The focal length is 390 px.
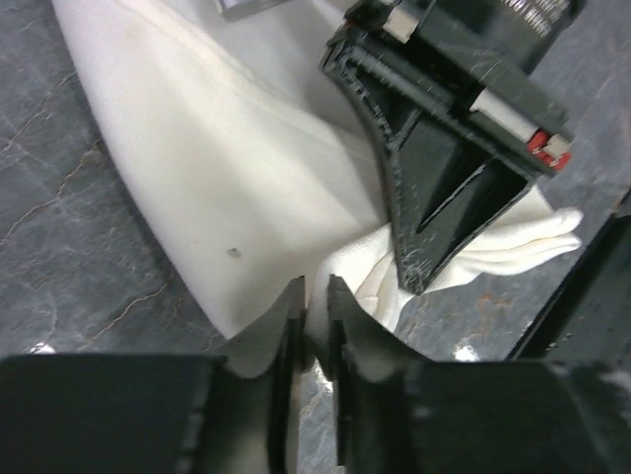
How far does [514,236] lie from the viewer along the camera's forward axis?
0.22 m

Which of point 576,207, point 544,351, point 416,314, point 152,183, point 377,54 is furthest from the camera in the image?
point 576,207

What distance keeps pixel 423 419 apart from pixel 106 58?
0.18m

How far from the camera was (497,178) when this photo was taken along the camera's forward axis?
172 millimetres

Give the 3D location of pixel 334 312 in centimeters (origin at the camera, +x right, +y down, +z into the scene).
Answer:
(0.4, 2.0, 10.7)

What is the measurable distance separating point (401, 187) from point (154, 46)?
0.404 feet

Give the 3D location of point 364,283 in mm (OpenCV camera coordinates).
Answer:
(20, 21, 178)

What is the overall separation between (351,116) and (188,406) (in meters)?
0.20

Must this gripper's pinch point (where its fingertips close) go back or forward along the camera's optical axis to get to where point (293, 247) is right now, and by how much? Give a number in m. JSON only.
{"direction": "forward", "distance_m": 0.032}

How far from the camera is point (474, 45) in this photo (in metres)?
0.13

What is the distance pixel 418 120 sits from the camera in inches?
6.17

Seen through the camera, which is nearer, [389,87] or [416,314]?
[389,87]

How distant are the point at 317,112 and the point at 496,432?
0.623 ft

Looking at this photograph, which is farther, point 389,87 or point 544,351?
point 544,351

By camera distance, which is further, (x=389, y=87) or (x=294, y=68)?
(x=294, y=68)

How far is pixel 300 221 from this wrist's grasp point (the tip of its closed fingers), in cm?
4.5

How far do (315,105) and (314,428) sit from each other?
16.1cm

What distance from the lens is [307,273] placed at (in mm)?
182

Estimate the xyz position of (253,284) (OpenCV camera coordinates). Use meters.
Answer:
(-0.030, 0.020, 0.171)

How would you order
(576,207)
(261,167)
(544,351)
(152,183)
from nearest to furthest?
(152,183), (261,167), (544,351), (576,207)

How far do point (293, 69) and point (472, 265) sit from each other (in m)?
0.14

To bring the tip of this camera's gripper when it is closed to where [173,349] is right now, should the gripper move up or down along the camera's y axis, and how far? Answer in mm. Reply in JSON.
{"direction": "down", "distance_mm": 28}

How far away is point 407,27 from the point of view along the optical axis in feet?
0.40

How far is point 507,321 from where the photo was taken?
0.25 meters

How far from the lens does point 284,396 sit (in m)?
0.08

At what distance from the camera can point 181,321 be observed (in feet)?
0.54

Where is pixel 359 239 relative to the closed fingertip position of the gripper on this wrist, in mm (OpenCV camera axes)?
(20, -18, 36)
